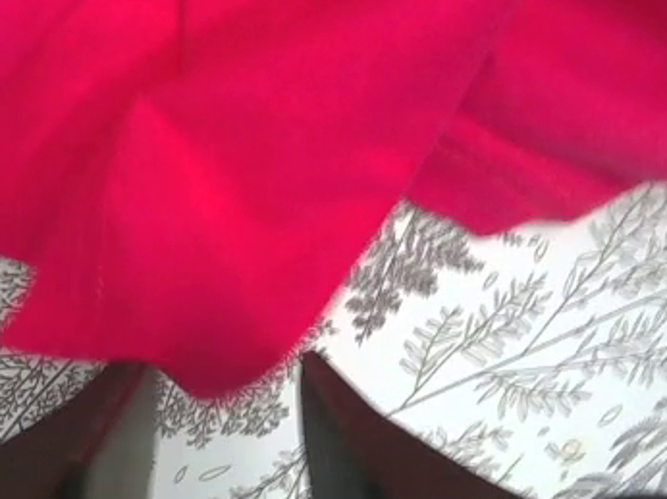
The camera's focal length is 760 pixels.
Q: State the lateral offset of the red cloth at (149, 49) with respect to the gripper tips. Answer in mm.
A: Probably 16mm left.
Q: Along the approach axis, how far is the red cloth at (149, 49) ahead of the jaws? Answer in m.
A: Still 0.060m.
